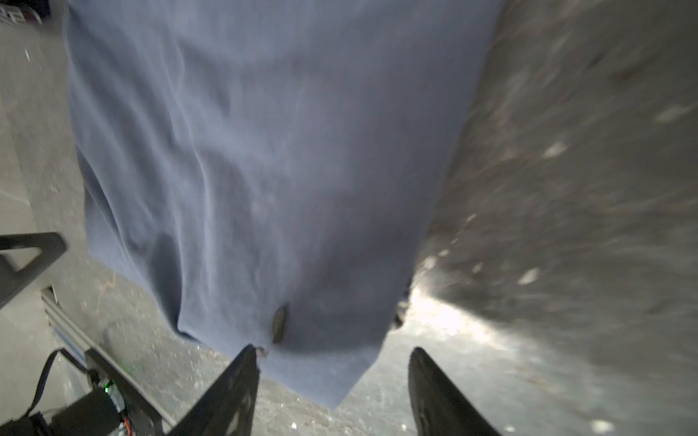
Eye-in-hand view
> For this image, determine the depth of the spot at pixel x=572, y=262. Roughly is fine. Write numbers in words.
Nine centimetres
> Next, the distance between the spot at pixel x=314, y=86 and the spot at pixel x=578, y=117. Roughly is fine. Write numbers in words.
Nine centimetres
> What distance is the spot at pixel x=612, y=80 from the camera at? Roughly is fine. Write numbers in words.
Eight centimetres
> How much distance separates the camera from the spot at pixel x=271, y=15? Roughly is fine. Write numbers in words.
Ten centimetres
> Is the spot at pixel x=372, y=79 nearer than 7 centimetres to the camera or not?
No
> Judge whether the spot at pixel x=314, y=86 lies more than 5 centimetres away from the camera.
Yes
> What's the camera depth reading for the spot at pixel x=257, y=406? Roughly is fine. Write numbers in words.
Twenty-one centimetres
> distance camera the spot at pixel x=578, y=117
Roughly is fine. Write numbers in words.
Eight centimetres
